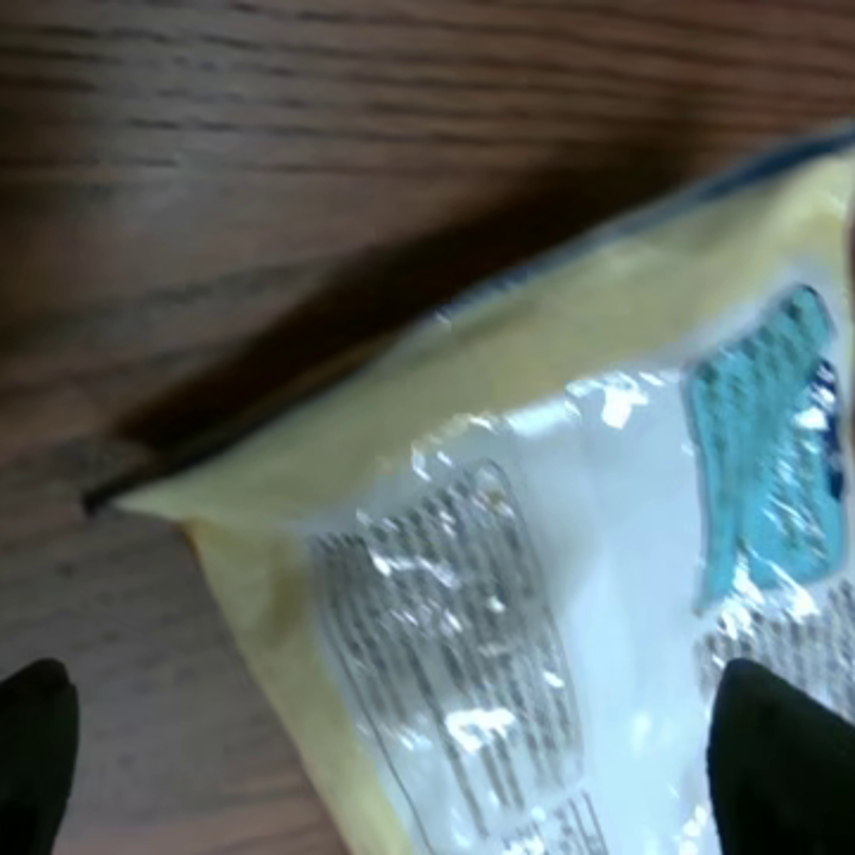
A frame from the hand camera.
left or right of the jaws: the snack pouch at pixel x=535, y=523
right
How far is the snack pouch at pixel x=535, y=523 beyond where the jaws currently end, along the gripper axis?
3.0 centimeters
